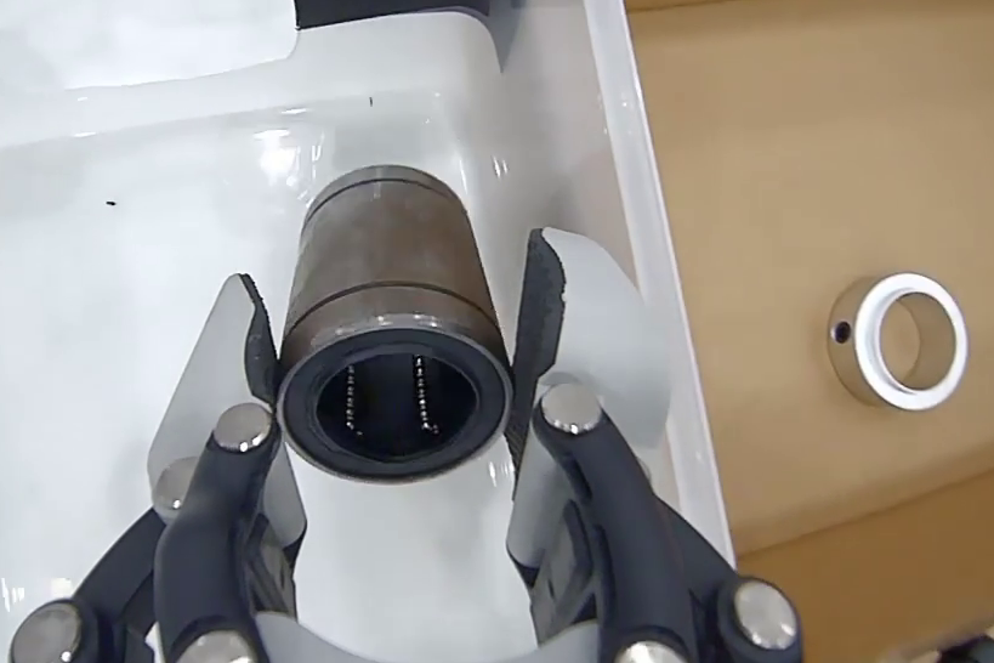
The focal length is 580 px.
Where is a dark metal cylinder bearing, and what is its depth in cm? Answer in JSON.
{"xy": [382, 298], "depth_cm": 10.9}
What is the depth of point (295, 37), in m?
0.198
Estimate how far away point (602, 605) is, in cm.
6.6
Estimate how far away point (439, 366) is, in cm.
12.0
